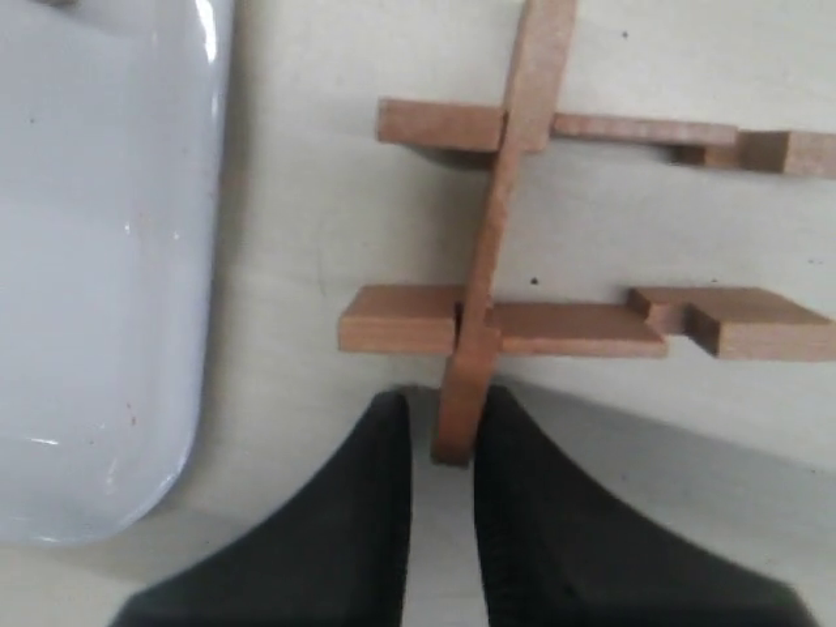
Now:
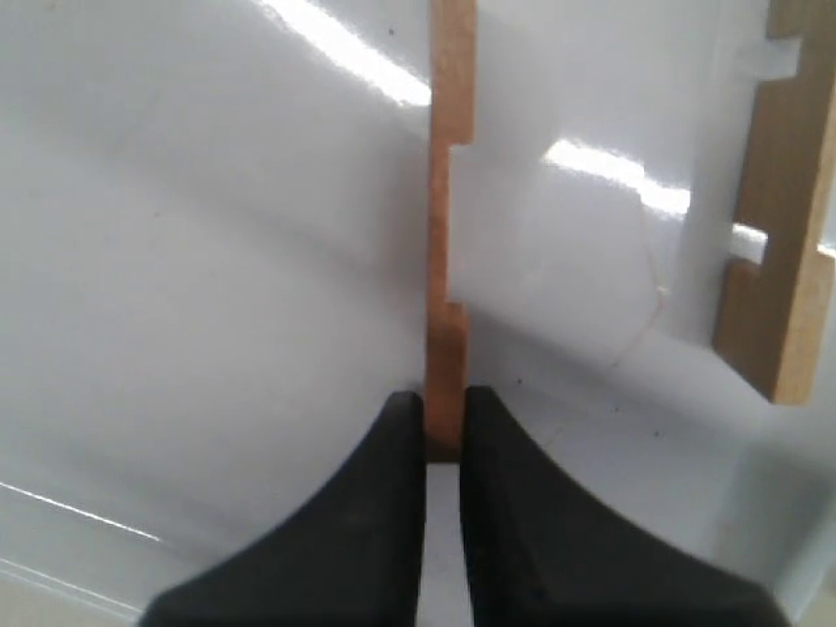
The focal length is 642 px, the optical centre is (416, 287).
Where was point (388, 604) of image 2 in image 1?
on the gripper
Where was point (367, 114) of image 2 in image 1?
out of view
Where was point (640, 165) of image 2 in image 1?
out of view
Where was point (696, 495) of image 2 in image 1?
[105, 193]
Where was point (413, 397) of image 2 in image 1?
on the gripper
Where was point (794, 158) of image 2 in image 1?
out of view
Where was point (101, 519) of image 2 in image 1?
out of view
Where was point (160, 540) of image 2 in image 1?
out of view
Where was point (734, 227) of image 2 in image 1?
out of view
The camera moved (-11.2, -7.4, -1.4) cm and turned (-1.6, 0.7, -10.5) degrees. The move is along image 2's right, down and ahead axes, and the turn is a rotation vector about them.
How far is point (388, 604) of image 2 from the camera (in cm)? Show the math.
In image 1: it moves with the camera, so can't triangulate
Depth by eye ≈ 5.4 cm
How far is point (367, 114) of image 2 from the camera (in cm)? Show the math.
In image 1: out of view, so can't triangulate
Depth by eye ≈ 12.0 cm
